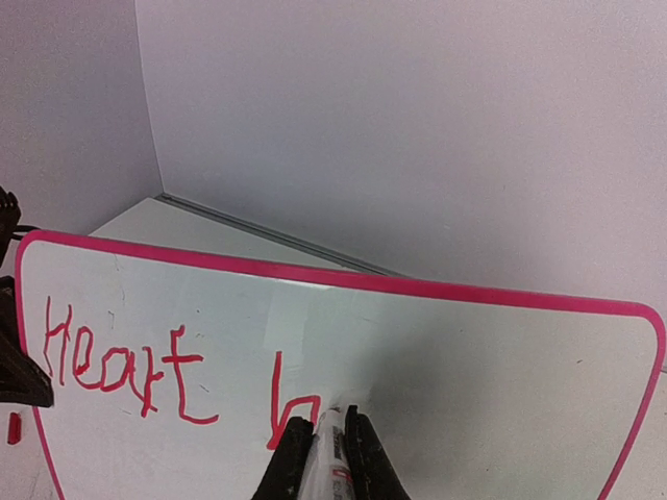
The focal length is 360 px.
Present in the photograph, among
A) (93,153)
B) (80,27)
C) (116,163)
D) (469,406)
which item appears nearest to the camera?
(469,406)

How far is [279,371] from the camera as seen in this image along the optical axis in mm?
137

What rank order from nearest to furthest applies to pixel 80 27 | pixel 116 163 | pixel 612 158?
pixel 612 158, pixel 80 27, pixel 116 163

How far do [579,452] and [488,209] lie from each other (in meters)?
0.362

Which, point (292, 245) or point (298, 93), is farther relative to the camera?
point (292, 245)

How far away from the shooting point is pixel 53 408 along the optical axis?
0.162 meters

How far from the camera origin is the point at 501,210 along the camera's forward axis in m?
0.429

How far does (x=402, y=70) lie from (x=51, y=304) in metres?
0.426

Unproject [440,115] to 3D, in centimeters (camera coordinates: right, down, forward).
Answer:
(14.1, -16.6, 40.5)

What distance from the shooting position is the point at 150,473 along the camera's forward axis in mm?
155

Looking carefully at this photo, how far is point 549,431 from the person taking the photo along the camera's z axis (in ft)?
0.407

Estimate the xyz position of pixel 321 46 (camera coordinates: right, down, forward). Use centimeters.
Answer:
(-0.6, -27.3, 42.9)

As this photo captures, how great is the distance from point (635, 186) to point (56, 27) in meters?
0.890

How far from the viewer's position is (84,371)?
15.4 cm

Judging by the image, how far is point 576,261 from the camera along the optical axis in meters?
0.404

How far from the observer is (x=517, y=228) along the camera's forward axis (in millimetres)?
430

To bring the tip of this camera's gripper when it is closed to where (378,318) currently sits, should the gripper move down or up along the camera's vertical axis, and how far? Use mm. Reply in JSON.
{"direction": "up", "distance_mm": 26}

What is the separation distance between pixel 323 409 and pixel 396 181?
39.9cm

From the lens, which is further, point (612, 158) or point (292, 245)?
point (292, 245)

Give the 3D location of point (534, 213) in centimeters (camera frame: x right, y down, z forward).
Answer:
(26.7, -4.8, 40.6)

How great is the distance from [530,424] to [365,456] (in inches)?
3.96

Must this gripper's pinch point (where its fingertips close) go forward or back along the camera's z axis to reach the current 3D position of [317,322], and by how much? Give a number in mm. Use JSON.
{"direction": "forward", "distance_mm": 39}

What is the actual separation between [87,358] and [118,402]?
0.028 meters

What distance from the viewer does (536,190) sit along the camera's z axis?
1.277ft

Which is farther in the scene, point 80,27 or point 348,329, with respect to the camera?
point 80,27

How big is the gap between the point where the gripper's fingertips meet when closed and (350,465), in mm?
20

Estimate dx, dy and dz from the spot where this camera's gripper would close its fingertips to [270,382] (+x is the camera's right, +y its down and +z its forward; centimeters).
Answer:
(-2.5, 0.3, 4.4)
